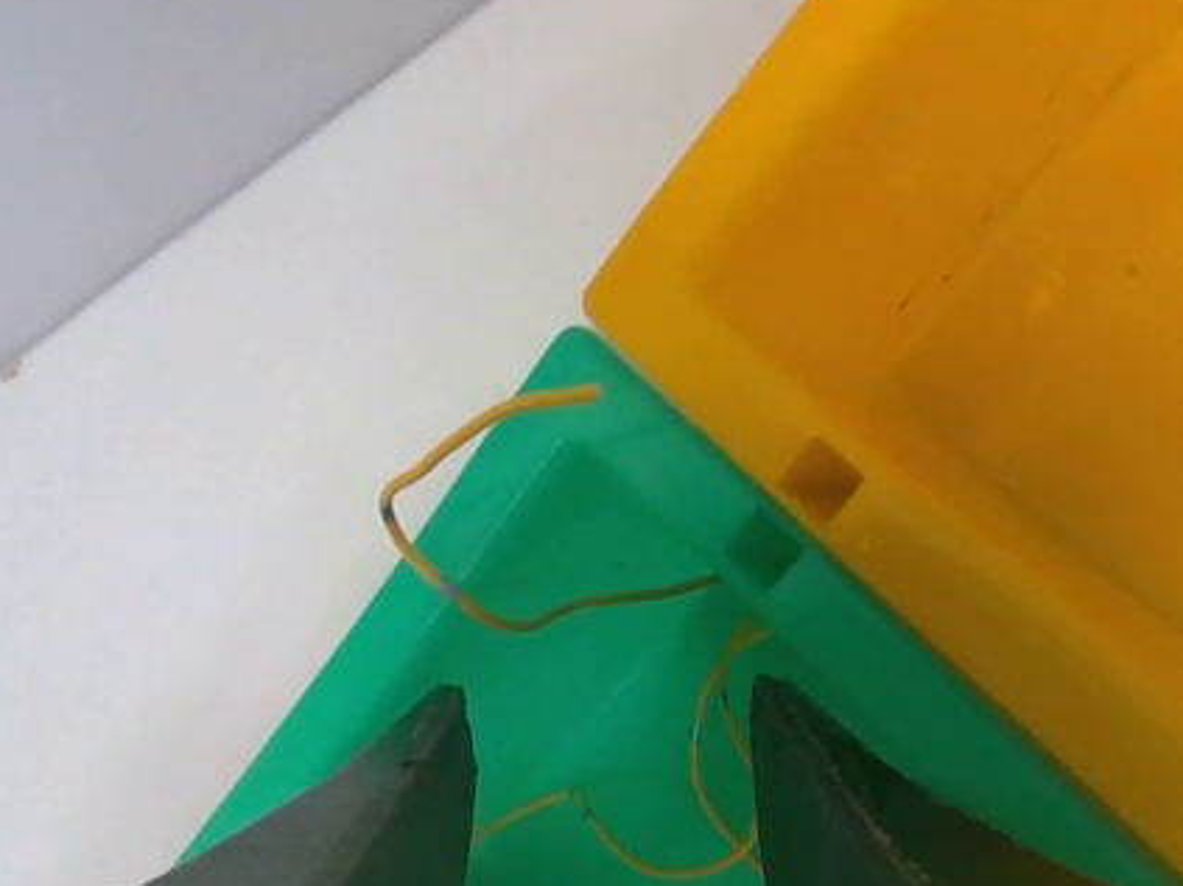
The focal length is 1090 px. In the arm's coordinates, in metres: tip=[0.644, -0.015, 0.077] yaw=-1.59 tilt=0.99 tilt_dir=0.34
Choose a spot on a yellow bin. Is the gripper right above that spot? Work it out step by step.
Yellow bin: pixel (1080, 269)
Spot straight below the gripper: (736, 682)
Gap right in the image ≈ 0.056 m
Gap up in the image ≈ 0.063 m
Image right, in the arm's axes = (cos(yaw), sin(yaw)) = (cos(-1.59), sin(-1.59)) = (-0.019, -1.000)
Image up, in the arm's axes = (-sin(yaw), cos(yaw)) = (1.000, -0.019)
Move = gap right * image right + gap up * image up = 0.056 * (-0.019, -1.000) + 0.063 * (1.000, -0.019) = (0.062, -0.057) m
New position = tip + move = (0.644, -0.015) + (0.062, -0.057) = (0.706, -0.072) m
Length of the move = sqrt(0.062^2 + (-0.057)^2) = 0.084 m
Lined up (within 0.02 m)? 0.084 >= 0.02, so no
